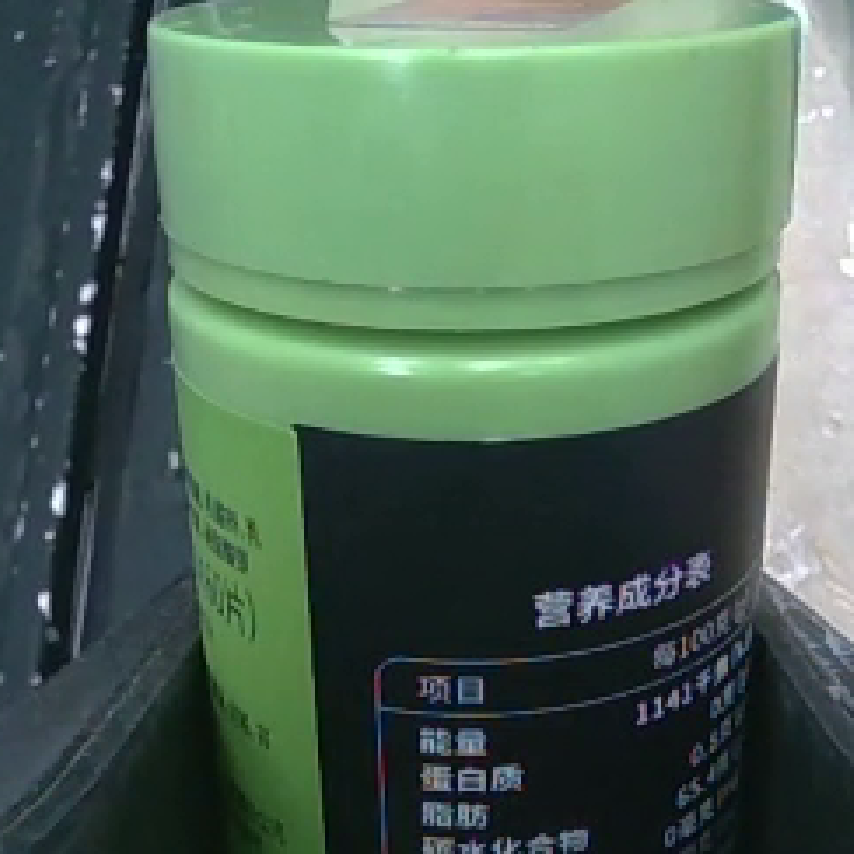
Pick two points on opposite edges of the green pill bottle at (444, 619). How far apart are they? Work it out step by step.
True span ≈ 4.3 cm
Edge pixels: (204, 619), (747, 619)
Span in the image = 747 - 204 = 543 px
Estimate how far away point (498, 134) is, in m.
0.085
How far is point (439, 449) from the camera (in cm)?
9.2
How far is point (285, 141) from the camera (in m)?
0.088
